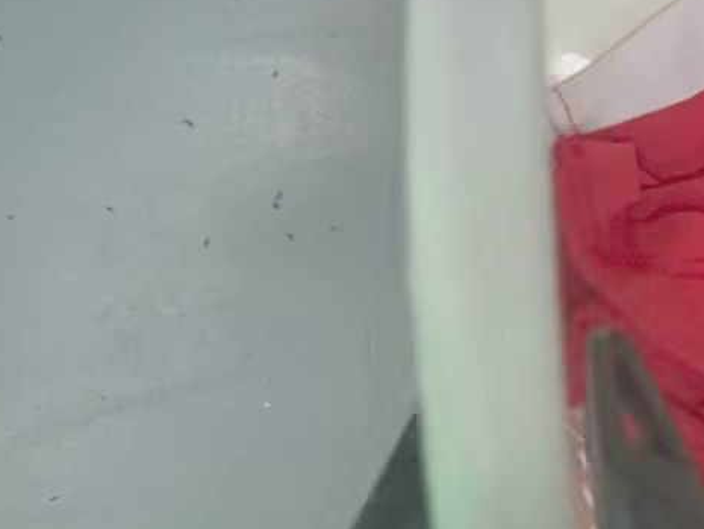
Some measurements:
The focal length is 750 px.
whether the spot at 619,112 is farther from the viewer than the spot at 135,470
A) Yes
B) No
=> B
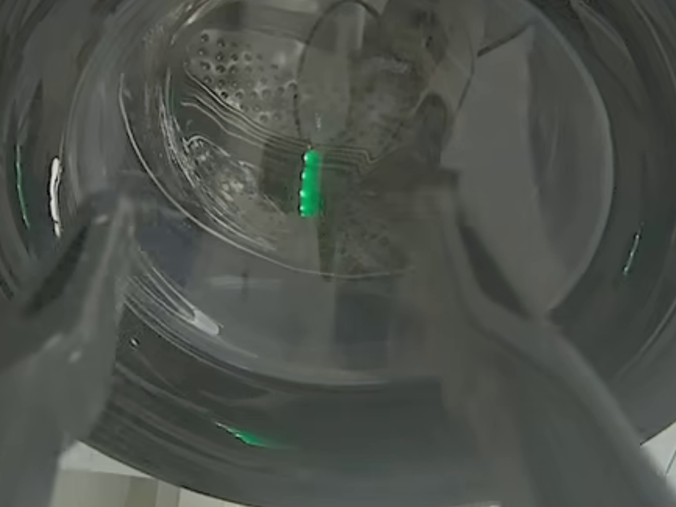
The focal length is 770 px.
whether the spot at 275,258 is farther from the viewer than the spot at 570,397
A) Yes
B) No
=> A
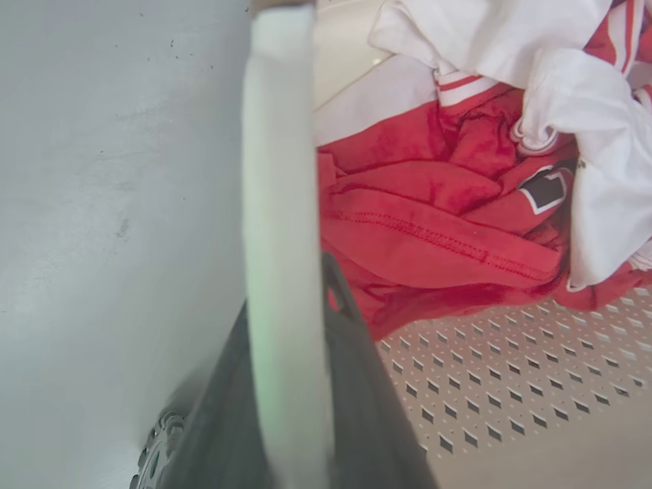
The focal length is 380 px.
whether the spot at 58,62 is farther from the viewer than the spot at 596,183
A) No
B) Yes
=> B
